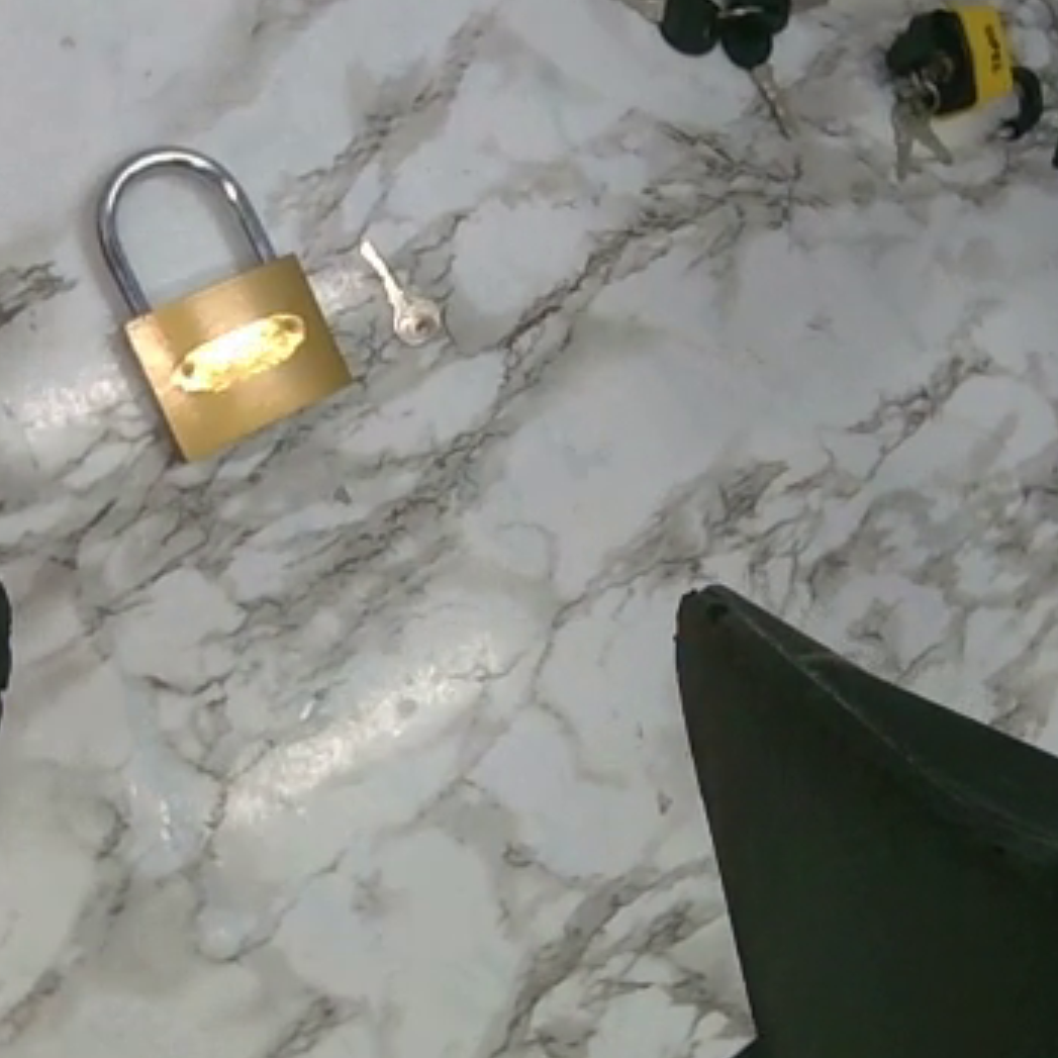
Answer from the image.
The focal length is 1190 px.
**Question:** What is the length of the brass padlock at 237,356 at its widest or tallest, whichever is longer?
1. 164mm 2. 100mm
**Answer:** 2.

**Question:** How wide do my fingers need to spread to hold the brass padlock at 237,356?
1. 110mm 2. 203mm 3. 59mm
**Answer:** 3.

**Question:** depth of the brass padlock at 237,356
1. 396mm 2. 600mm
**Answer:** 1.

**Question:** Need depth of the small key at 689,16 from the camera.
1. 502mm 2. 761mm
**Answer:** 1.

